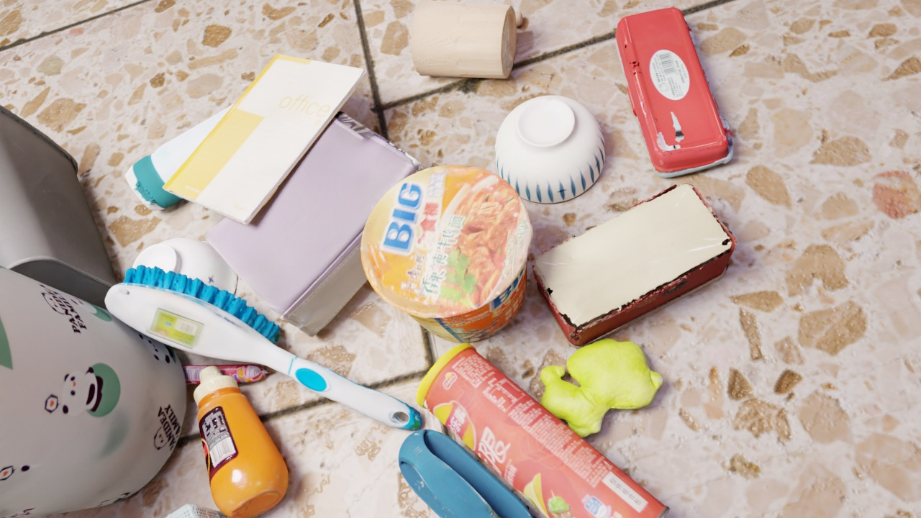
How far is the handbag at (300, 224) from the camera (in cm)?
67.2
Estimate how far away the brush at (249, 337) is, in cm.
63.2
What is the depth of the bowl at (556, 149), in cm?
68.1
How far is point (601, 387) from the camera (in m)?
0.567
